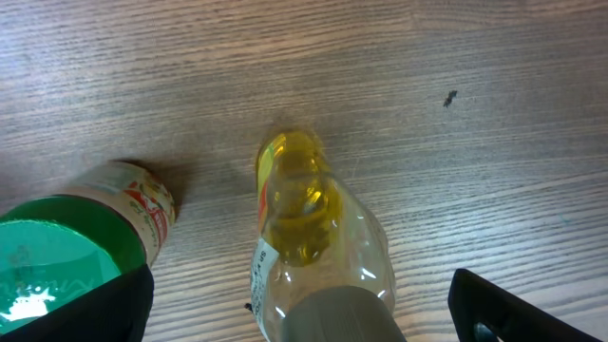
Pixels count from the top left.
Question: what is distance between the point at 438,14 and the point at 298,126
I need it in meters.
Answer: It's about 0.113 meters.

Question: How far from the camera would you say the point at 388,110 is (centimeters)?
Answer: The point at 388,110 sits about 20.7 centimeters away.

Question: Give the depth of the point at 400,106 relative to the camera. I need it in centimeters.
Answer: Depth: 20.8 centimeters.

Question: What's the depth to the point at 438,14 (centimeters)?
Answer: 19.3 centimeters.

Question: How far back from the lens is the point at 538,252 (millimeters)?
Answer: 261 millimeters.

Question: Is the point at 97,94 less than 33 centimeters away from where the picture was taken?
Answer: yes

